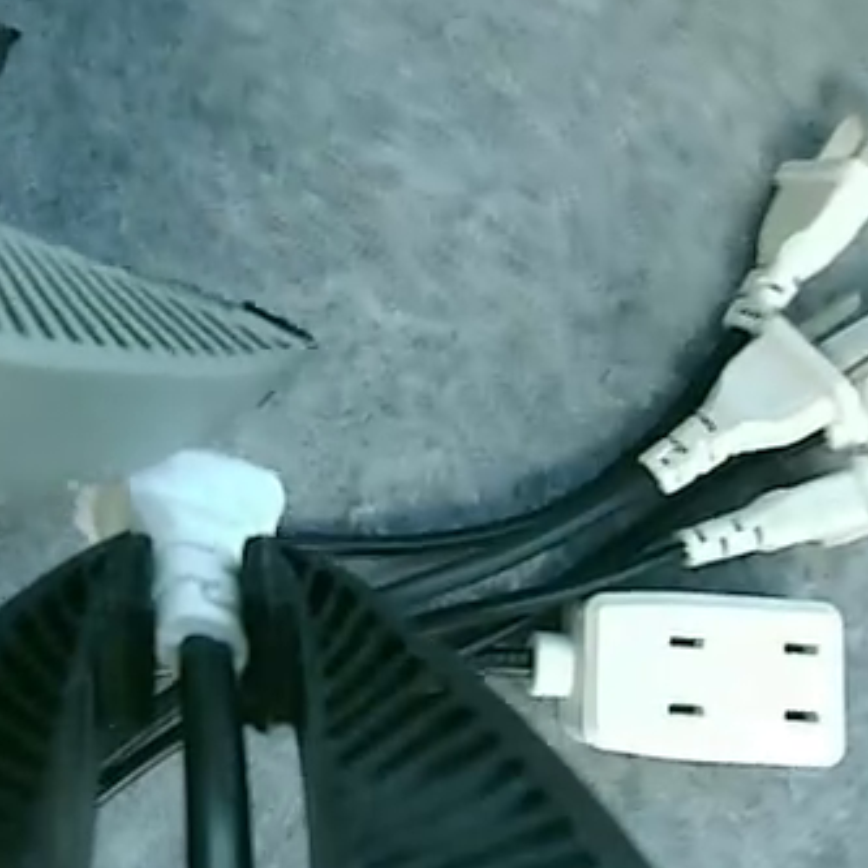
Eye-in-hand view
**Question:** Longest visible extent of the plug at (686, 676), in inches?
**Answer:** I make the plug at (686, 676) about 2.2 in.

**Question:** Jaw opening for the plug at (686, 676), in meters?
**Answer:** I'd put it at 0.029 m.

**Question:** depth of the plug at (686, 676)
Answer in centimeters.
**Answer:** Roughly 21.5 cm.

